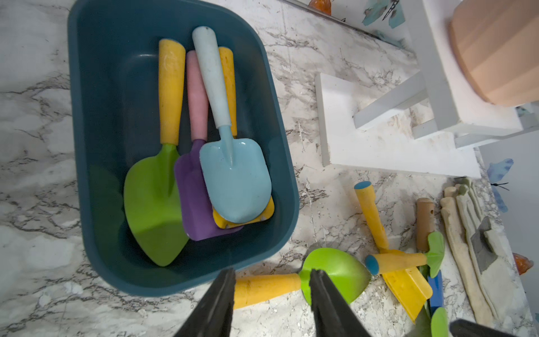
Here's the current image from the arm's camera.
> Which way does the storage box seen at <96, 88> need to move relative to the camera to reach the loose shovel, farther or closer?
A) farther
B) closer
A
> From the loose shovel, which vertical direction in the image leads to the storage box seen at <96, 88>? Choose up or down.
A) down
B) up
B
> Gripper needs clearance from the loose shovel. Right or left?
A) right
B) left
B
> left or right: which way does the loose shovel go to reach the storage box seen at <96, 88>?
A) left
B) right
A
